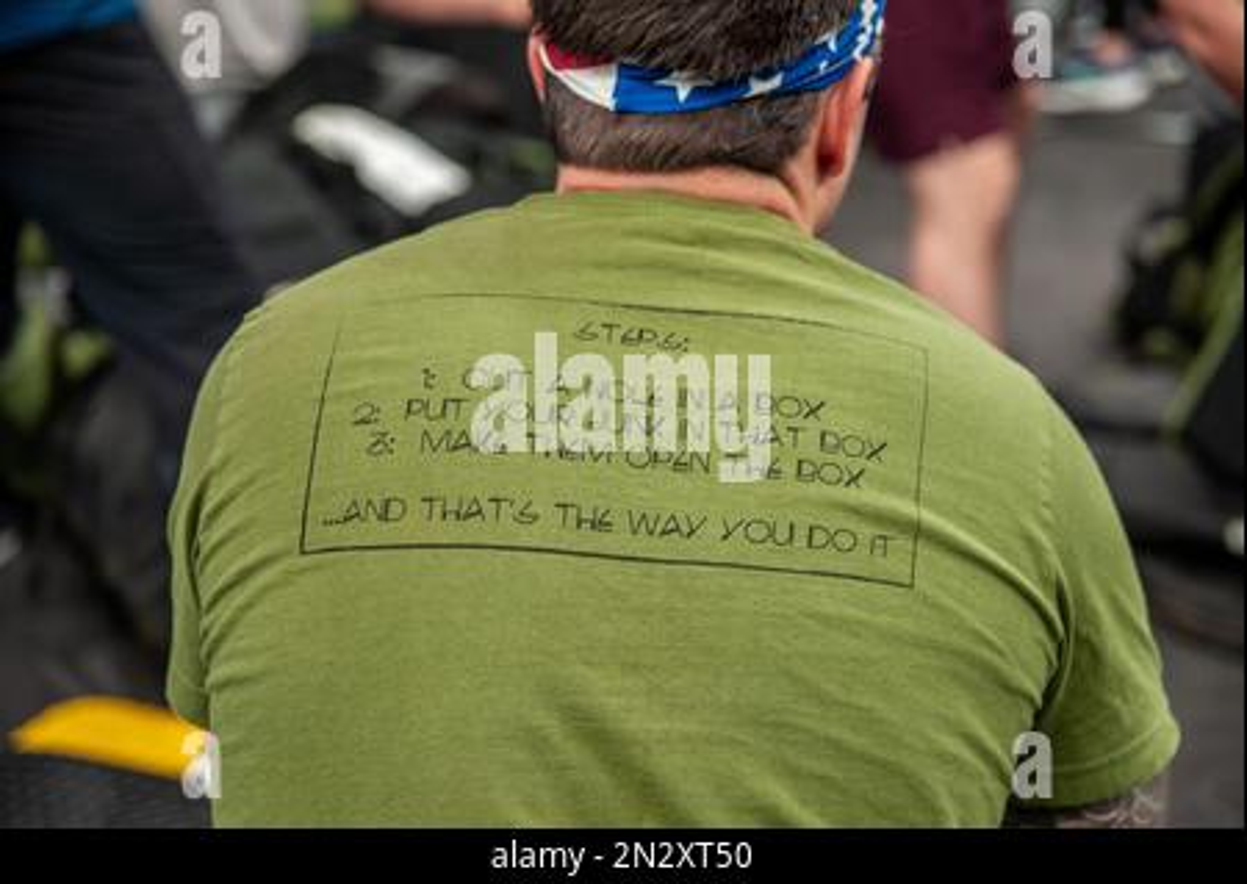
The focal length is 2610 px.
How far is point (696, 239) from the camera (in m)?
1.48
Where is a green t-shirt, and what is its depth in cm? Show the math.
Pixel: (644, 561)
Opposite edges: (178, 511), (1143, 602)
Size in the image = √((1143 - 178)² + (602 - 511)²) = 969 px
Actual size ≈ 53.0 cm
Depth = focal length × actual size / size in the image = 2610 × 53.0 / 969 = 142.8 cm
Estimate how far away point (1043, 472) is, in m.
1.45
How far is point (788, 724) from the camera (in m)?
1.39
